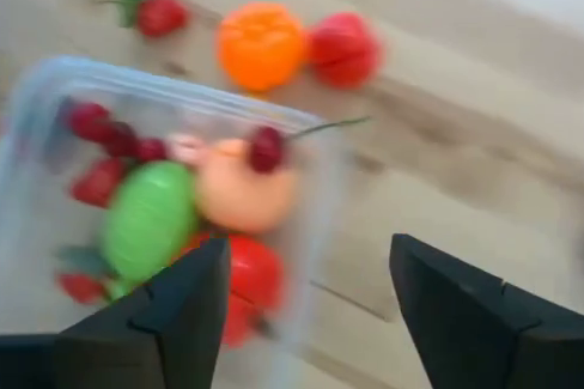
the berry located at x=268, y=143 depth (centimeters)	21
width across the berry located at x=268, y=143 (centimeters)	2
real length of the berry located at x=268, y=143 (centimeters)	3
